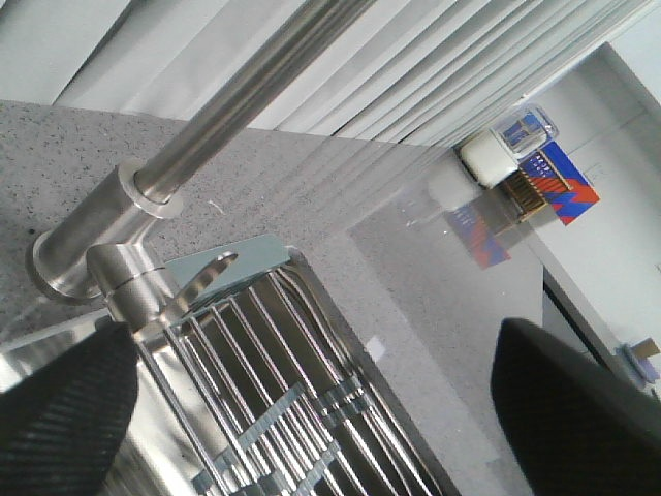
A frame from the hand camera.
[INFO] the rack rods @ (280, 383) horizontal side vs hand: Left.
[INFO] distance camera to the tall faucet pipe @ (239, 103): 10.3 inches.
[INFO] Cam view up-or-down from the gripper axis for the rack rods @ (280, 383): Down.
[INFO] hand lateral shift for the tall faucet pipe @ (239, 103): Left by 1.5 inches.
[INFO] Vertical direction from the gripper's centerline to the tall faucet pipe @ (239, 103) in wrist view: Up.
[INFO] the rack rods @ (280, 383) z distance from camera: 18.4 inches.
